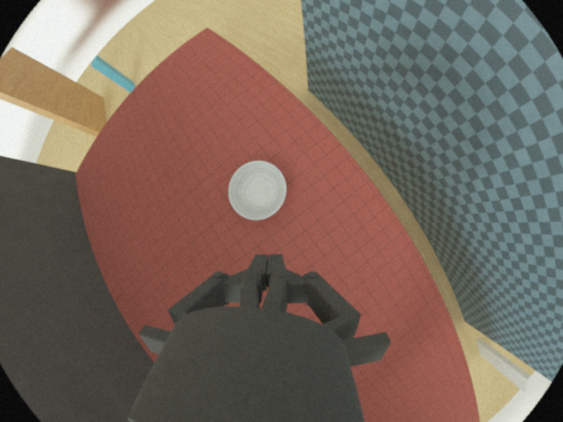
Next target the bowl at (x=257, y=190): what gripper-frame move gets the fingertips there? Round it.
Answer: Left by 3 centimeters; up by 1 centimeter; forward by 21 centimeters
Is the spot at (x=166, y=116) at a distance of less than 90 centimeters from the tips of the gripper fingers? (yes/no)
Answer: Yes
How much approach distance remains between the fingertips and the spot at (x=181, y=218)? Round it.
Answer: 22 centimeters
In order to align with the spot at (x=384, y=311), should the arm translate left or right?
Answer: Right
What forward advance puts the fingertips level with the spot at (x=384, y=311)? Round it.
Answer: 12 centimeters
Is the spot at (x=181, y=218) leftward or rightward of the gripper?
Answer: Left
